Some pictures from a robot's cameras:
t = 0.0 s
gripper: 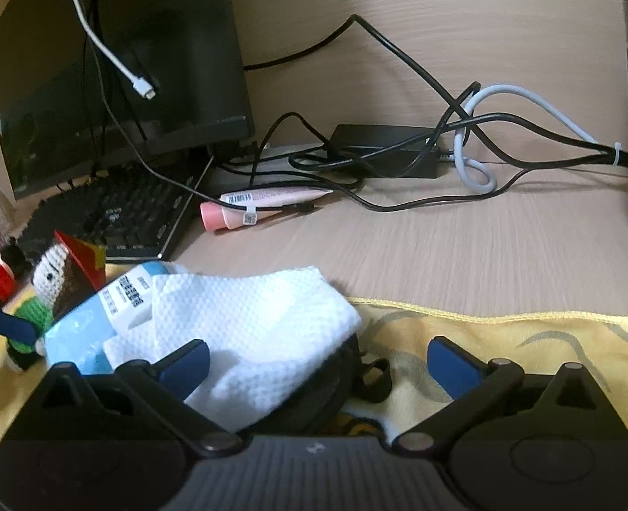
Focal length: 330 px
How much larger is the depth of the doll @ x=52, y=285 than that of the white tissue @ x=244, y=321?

6.2 cm

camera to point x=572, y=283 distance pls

16.3 cm

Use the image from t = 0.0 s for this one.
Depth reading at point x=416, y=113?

33.0 cm

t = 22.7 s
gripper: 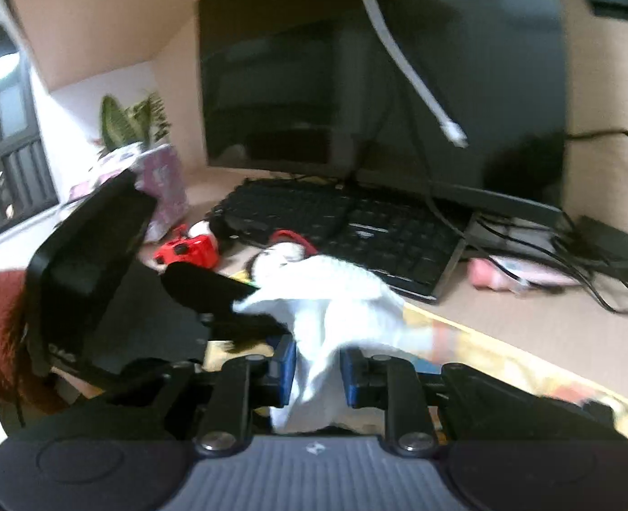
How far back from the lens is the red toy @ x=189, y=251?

41.9 cm

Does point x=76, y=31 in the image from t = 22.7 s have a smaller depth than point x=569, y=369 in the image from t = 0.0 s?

no

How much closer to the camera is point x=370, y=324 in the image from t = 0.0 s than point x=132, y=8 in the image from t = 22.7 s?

49.1 cm

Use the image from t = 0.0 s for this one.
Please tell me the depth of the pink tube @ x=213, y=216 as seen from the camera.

29.4 cm

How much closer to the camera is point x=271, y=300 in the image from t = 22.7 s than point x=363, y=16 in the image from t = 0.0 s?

13.5 cm

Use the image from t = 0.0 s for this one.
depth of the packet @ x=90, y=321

15.7 cm

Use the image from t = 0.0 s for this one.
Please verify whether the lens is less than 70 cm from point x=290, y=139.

yes

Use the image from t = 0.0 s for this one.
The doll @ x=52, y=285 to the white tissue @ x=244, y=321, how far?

18.5 cm

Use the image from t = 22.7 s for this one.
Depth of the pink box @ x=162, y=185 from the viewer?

58.8 cm

